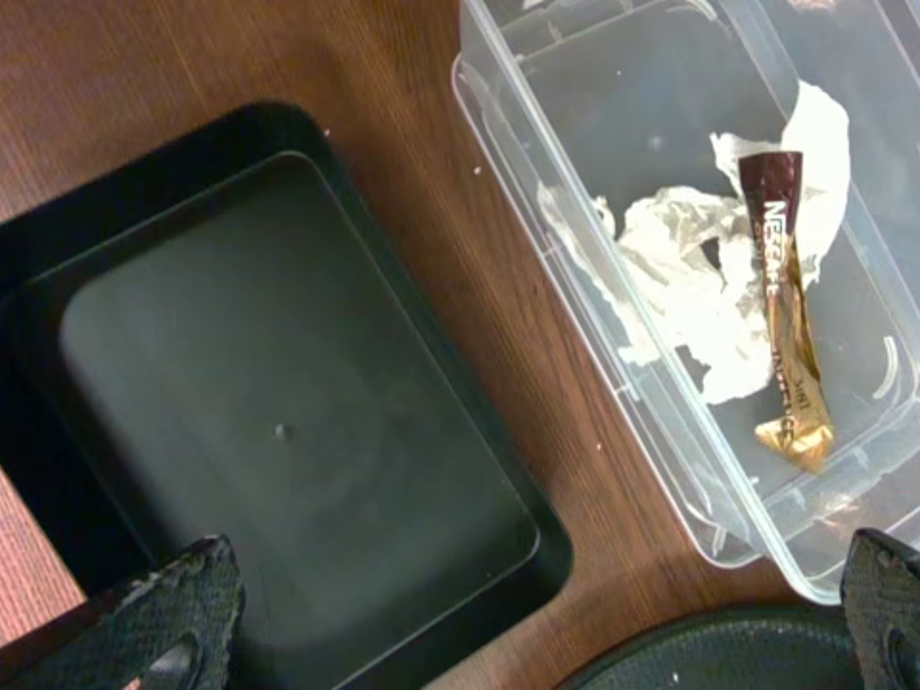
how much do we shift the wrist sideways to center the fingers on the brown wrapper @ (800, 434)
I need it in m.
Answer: right 0.137
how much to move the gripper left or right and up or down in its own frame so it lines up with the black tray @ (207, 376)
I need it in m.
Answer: left 0.170; down 0.077
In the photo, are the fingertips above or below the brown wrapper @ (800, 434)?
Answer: below
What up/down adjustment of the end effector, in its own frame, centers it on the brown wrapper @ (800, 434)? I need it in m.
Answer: down 0.119
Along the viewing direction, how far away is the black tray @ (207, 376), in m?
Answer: 0.309
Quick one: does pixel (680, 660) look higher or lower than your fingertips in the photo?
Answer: lower
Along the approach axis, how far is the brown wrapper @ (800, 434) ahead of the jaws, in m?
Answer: 0.212
